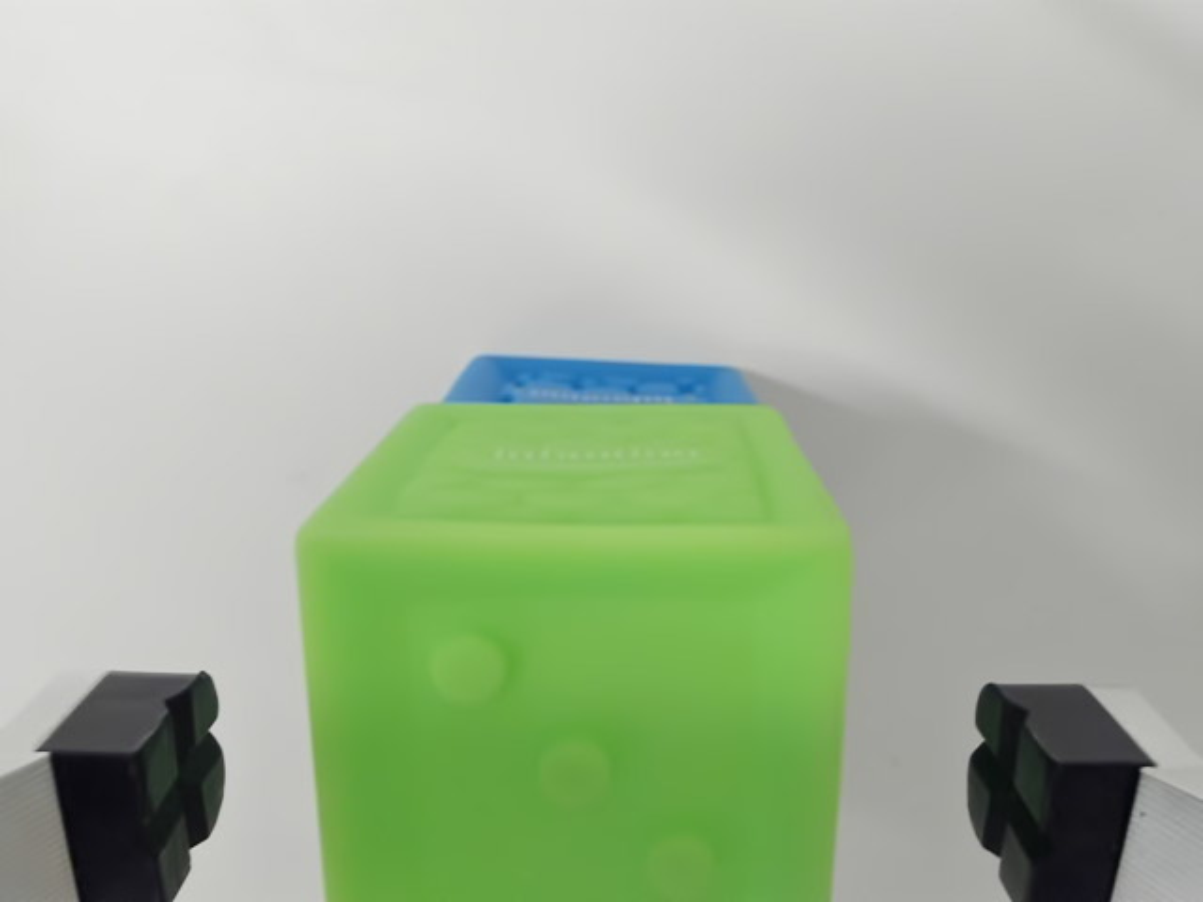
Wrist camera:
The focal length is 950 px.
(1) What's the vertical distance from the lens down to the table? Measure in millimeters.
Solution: 186
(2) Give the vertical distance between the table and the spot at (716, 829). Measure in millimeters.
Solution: 103
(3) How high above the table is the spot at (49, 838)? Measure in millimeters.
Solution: 112
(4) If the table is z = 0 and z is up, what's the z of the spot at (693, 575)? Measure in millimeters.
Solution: 102
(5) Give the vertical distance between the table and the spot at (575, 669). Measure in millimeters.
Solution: 103
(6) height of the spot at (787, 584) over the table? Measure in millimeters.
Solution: 102
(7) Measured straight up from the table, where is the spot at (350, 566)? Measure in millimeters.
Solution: 103
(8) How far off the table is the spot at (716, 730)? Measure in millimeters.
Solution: 102
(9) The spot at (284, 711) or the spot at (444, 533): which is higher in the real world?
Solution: spot at (444, 533)
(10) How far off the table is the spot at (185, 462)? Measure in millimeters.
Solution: 0
